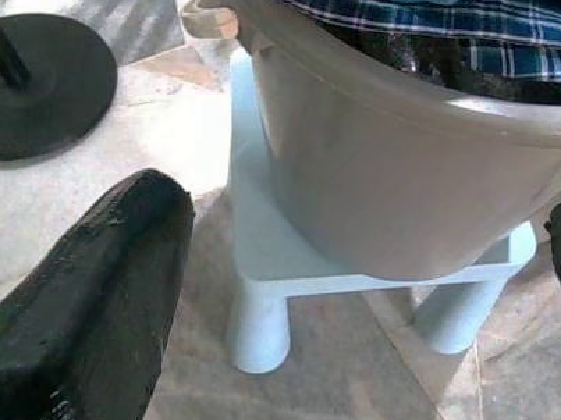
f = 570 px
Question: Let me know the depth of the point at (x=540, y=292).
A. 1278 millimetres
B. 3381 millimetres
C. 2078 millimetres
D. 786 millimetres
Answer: D. 786 millimetres

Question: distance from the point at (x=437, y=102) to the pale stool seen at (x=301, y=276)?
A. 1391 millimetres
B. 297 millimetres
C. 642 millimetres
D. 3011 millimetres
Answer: B. 297 millimetres

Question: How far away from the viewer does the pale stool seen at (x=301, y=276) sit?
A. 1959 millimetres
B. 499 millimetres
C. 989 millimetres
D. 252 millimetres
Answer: B. 499 millimetres

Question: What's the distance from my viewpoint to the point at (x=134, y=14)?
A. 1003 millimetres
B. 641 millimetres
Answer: A. 1003 millimetres

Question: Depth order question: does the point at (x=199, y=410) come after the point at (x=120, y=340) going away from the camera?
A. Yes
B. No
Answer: A. Yes

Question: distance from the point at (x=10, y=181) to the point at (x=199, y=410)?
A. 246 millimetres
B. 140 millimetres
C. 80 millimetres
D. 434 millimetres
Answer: D. 434 millimetres

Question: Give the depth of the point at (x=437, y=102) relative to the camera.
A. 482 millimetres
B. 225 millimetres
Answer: B. 225 millimetres

